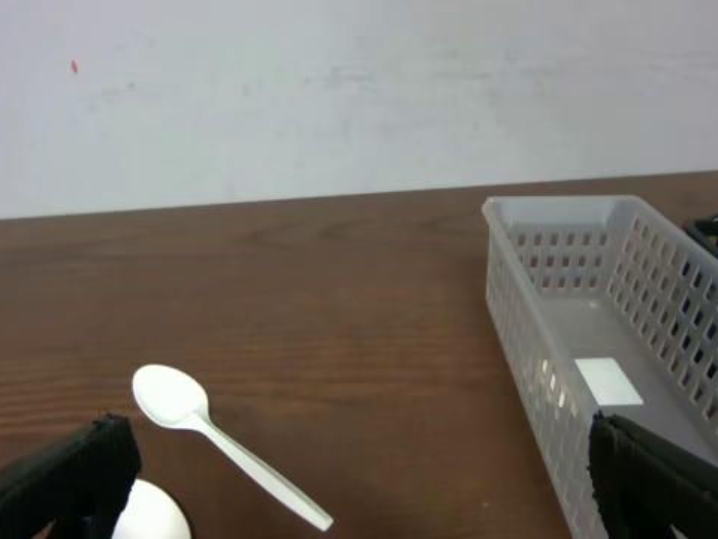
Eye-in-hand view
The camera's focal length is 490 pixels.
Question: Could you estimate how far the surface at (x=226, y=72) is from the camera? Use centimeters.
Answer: The camera is 52.1 centimeters from the surface at (x=226, y=72).

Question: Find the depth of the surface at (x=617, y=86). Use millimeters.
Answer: I'd say 590 millimeters.

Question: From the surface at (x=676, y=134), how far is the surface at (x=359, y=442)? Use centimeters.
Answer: Straight line: 60.8 centimeters.

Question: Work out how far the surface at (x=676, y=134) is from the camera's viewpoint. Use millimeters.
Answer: Estimated at 636 millimeters.

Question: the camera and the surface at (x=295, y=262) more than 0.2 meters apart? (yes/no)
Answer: Yes.

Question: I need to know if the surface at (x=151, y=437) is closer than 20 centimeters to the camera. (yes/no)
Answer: No.

